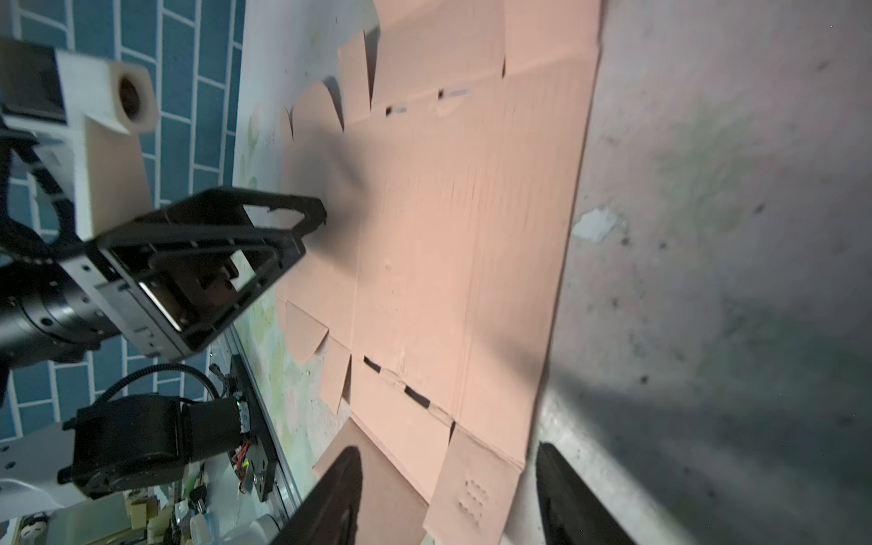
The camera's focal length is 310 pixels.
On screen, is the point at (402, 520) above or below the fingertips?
below

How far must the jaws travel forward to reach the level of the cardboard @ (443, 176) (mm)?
about 99 millimetres

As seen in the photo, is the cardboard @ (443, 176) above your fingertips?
yes

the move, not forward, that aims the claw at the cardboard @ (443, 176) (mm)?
2 millimetres right, then 63 millimetres up

